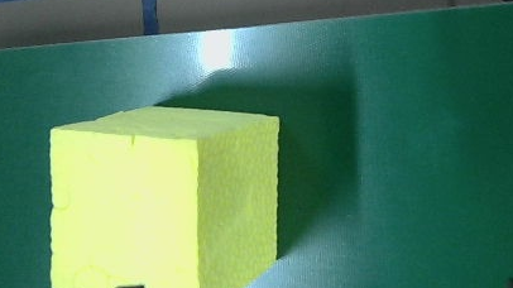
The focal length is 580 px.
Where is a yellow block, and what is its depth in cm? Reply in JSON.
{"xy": [166, 191], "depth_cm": 19.4}
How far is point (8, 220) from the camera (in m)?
0.293
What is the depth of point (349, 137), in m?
0.222
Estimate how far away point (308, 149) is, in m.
0.229
